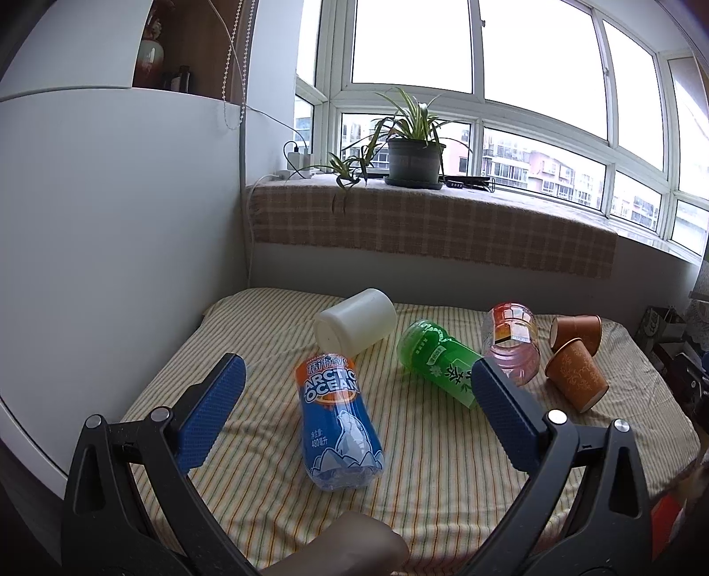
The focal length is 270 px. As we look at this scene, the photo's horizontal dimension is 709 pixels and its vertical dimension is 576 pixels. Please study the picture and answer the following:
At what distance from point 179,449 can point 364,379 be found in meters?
0.28

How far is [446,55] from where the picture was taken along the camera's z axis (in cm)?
91.9

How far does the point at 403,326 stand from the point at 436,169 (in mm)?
396

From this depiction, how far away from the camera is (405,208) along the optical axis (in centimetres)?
52.5

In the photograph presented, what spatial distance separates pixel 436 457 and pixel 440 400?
7.7 centimetres

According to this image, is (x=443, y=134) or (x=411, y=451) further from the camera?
(x=443, y=134)

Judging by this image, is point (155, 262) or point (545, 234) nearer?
point (155, 262)

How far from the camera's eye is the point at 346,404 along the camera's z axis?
0.21 m

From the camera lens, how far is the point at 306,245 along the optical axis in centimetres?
58.6

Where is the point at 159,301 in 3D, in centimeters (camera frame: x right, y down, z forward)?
(-31.7, 3.5, 35.6)

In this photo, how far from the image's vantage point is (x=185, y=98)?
1.042 ft

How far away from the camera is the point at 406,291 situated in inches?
23.11

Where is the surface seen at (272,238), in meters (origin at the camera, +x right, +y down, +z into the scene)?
(-0.189, -0.093, 0.593)

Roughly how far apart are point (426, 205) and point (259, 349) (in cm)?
40.2

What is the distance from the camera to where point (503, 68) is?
90.1 cm

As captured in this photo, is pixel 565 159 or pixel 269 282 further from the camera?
pixel 565 159

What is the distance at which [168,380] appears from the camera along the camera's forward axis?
27.4 cm

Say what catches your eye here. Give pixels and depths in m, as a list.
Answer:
- white cup (355, 319): 0.328 m
- blue bottle (336, 417): 0.195 m
- green bottle (437, 361): 0.278 m
